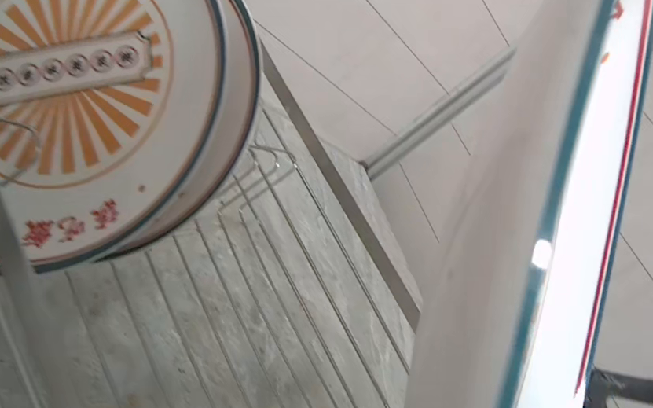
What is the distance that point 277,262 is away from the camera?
1.798ft

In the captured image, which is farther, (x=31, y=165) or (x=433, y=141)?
(x=433, y=141)

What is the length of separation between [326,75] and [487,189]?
29.66 inches

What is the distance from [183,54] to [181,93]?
19 millimetres

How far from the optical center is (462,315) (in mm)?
72

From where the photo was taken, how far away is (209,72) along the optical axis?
0.865 feet

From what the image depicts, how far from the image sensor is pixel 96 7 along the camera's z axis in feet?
0.943

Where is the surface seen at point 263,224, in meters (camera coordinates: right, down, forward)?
(-0.062, 0.018, 0.568)

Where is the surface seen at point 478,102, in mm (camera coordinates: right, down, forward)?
(280, -173, 926)

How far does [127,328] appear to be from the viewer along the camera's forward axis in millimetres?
367

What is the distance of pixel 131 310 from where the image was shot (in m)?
0.368

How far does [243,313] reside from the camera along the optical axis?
46.5 centimetres

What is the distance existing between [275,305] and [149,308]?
14.0 centimetres

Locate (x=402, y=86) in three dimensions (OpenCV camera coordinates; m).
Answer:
(0.134, -0.189, 0.887)

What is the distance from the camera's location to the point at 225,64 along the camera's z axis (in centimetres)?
25.8

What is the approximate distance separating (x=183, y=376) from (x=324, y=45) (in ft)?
1.642

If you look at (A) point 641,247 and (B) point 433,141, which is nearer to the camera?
(A) point 641,247

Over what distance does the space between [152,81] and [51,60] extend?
0.055 meters

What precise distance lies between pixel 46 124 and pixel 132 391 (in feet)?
0.516

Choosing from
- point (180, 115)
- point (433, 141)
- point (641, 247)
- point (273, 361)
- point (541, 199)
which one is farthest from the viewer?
point (433, 141)

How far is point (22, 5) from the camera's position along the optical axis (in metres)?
0.294

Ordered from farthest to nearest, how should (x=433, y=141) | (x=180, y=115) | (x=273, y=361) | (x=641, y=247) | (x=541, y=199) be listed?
(x=433, y=141)
(x=641, y=247)
(x=273, y=361)
(x=180, y=115)
(x=541, y=199)
